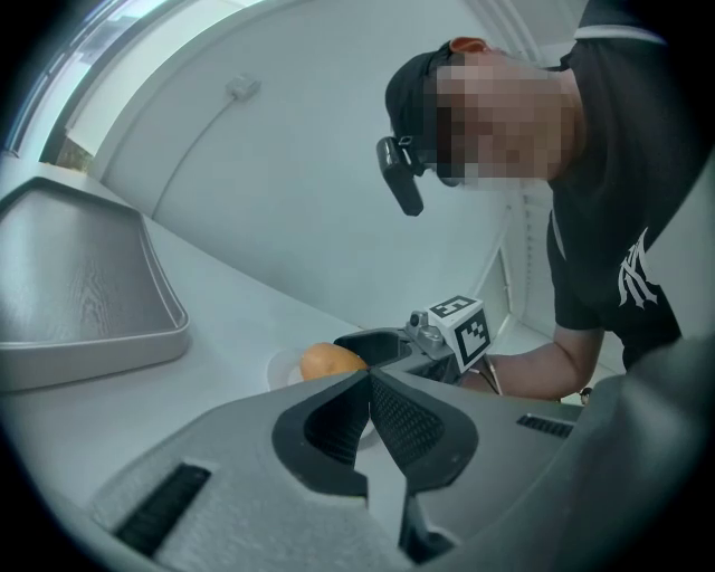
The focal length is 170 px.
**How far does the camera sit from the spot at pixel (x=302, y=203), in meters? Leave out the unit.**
0.530

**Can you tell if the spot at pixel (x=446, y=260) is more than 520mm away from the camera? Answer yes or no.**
Yes

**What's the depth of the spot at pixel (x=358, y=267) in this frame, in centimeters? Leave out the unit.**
72.7

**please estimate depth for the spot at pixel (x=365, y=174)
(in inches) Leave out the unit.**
23.5

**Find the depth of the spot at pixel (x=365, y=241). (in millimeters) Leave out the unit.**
701

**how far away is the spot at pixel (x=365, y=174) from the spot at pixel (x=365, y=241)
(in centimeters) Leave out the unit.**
27.4

